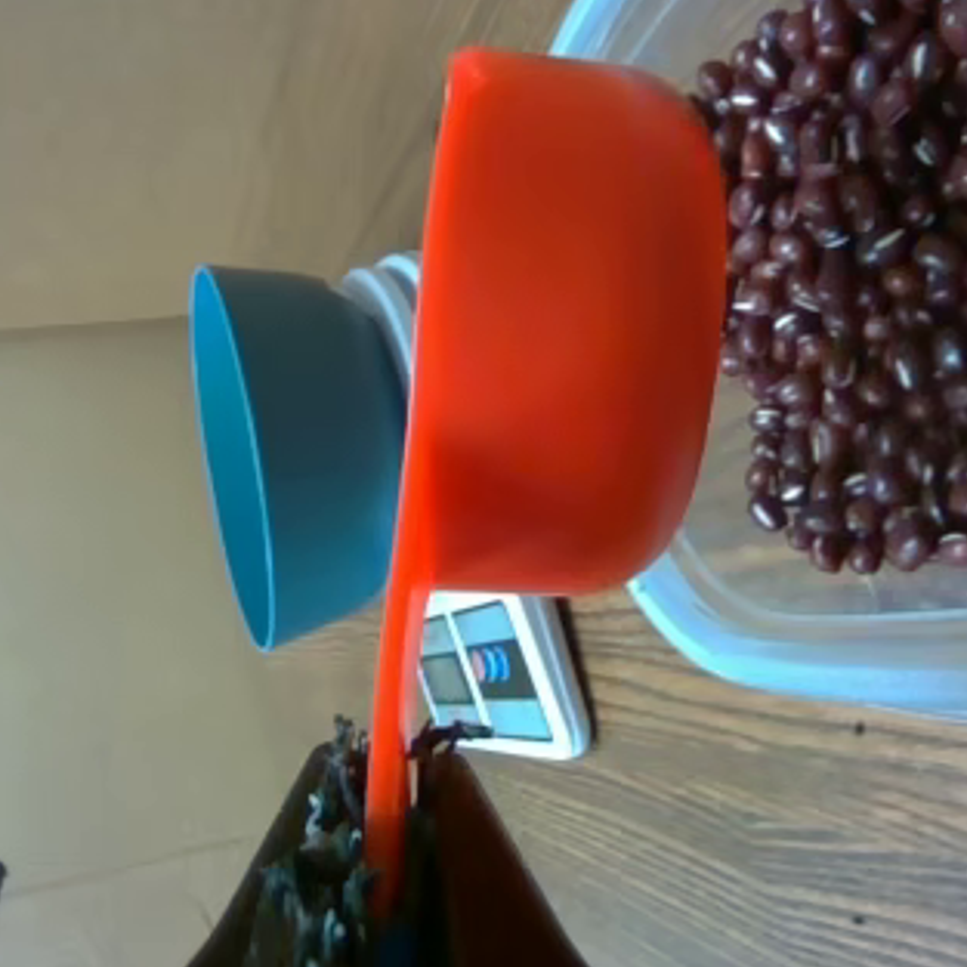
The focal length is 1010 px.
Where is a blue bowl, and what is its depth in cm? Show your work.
Position in the image: (295, 372)
Opposite edges: (284, 272), (329, 618)
Span in pixels = √((329 - 284)² + (618 - 272)²) = 349 px
Actual span ≈ 13.8 cm
Depth = focal length · actual span / span in pixels = 1010 · 13.8 / 349 = 39.9 cm
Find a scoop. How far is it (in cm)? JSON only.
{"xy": [570, 295], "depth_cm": 8.8}
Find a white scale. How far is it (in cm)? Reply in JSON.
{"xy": [495, 668], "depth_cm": 40.3}
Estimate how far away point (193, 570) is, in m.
1.17
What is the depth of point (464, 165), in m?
0.09
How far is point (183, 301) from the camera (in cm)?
113.3
